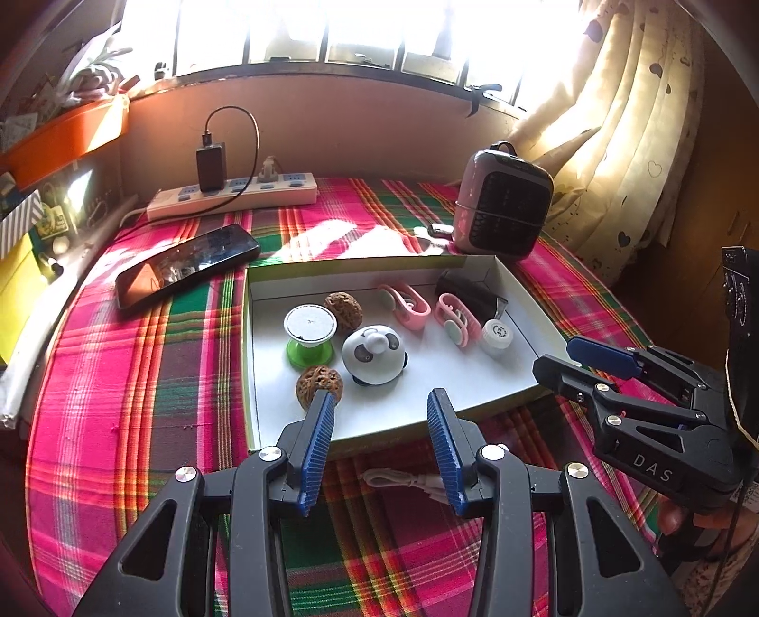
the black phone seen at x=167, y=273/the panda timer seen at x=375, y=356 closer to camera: the panda timer
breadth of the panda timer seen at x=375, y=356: 1.7 inches
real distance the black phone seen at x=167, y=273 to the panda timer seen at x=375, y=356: 8.6 inches
